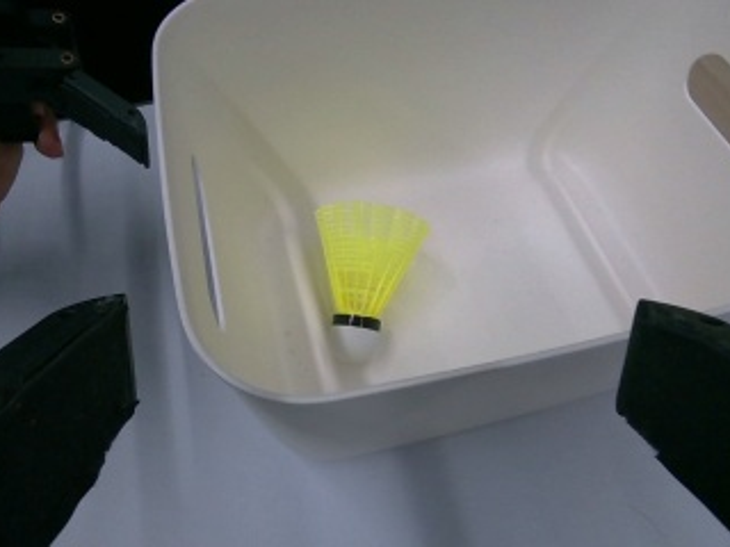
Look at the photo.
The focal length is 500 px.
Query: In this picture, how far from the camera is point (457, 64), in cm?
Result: 28.0cm from the camera.
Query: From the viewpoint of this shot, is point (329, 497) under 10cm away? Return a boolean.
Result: false
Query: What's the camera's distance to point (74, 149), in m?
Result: Approximately 0.343m.
